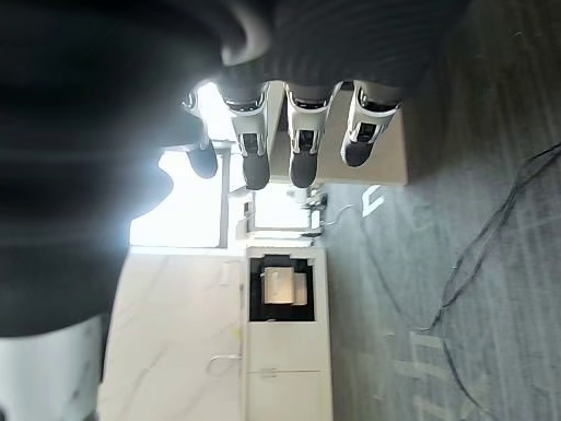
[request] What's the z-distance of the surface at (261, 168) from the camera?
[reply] ~191 mm
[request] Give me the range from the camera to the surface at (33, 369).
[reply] ~60 mm
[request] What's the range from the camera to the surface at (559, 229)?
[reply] ~868 mm
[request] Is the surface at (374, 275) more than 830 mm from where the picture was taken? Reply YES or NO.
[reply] YES
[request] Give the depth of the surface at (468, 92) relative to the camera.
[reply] ~1257 mm
